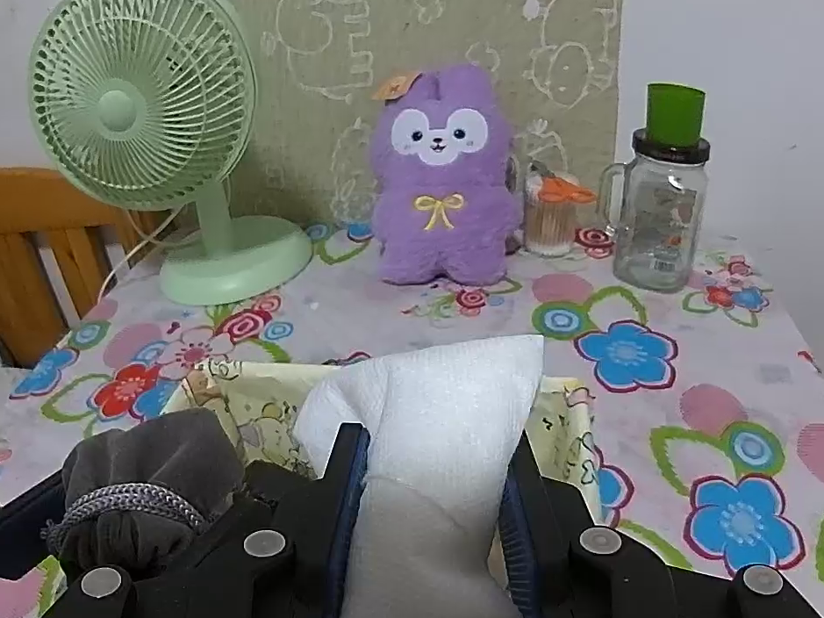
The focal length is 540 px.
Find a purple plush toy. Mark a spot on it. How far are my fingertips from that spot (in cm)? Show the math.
Where the fingertips would meet: pixel (433, 452), depth ≈ 12.9 cm
Purple plush toy: pixel (440, 147), depth ≈ 48.0 cm
Forward = object depth − fingertip depth = 48.0 − 12.9 = 35.1 cm
Right of the fingertips ≈ 1.0 cm
Down from the fingertips ≈ -17.9 cm
Total distance = √(forward² + right² + down²) = √(35.1² + 1.0² + (-17.9)²) = 39.4 cm
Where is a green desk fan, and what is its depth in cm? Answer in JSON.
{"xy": [143, 83], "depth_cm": 34.6}
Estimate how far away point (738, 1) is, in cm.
43.9
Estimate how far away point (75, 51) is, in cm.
33.0
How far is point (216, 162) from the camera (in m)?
0.42
